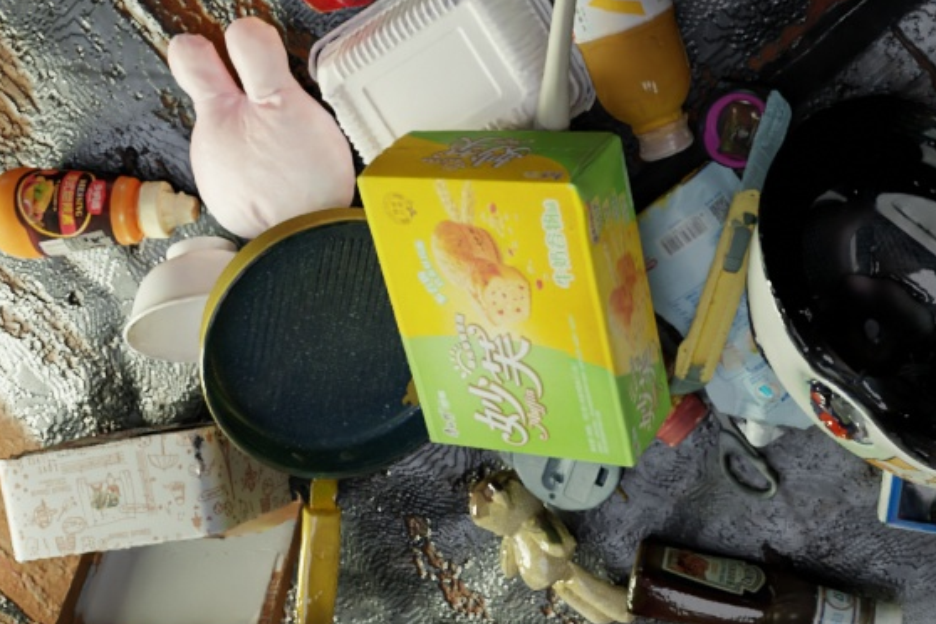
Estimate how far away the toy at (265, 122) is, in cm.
106.3
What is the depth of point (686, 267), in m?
1.03
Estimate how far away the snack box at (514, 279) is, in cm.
98.7
